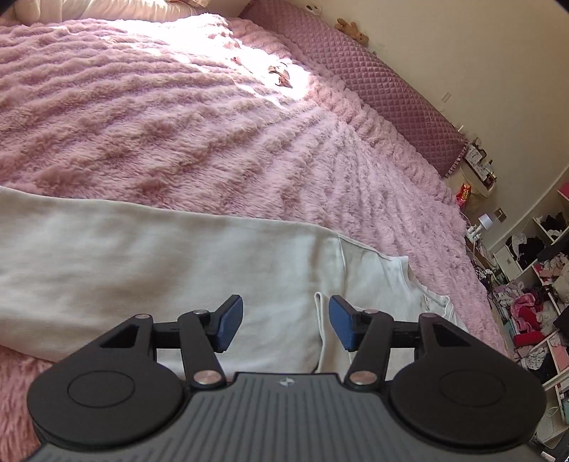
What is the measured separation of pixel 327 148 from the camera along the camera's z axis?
0.75m

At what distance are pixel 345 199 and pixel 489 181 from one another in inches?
82.37

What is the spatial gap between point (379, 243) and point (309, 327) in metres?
0.32

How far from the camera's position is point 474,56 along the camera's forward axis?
4.541 ft

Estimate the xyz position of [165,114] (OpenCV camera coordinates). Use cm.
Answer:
(-18.0, -18.4, 34.0)

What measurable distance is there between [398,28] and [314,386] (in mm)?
2411

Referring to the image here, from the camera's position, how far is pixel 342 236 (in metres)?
0.40

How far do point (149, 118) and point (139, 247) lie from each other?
0.723 ft

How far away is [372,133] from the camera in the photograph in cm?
140.7

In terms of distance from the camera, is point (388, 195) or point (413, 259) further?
point (388, 195)

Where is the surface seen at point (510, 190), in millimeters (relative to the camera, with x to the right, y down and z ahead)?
(2204, -455, 1865)

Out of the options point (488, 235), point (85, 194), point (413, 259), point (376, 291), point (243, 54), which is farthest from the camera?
point (488, 235)

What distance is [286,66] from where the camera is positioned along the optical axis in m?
1.25

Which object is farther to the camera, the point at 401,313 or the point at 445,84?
the point at 445,84

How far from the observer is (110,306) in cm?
15.4

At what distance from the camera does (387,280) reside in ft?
1.35

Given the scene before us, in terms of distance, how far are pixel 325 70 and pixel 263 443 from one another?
1959 millimetres

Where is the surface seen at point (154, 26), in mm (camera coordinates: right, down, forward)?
(-535, -859, 721)

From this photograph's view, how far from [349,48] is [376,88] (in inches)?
14.22

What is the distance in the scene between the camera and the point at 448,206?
4.610 feet

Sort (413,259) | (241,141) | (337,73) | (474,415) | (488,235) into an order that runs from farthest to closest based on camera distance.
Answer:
(488,235)
(337,73)
(413,259)
(241,141)
(474,415)

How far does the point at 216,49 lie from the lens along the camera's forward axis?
940mm

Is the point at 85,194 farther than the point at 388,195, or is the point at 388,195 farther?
the point at 388,195
